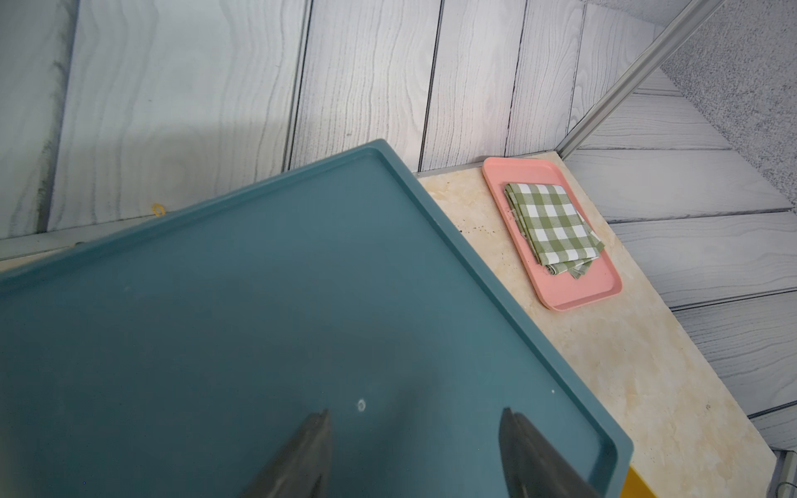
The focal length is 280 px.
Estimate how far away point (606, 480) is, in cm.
12.4
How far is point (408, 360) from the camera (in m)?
0.129
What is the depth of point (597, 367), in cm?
45.2
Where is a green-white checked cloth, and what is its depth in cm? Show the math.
Location: (565, 244)
Endpoints: (521, 183), (584, 272)
Span in pixels = √((584 − 521)² + (272 − 183)²) = 109 px
Real span ≈ 19.7 cm
Distance = focal length × real span / span in pixels = 280 × 19.7 / 109 = 50.6 cm
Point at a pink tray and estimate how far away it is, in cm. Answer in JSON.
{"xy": [563, 293], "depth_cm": 48.9}
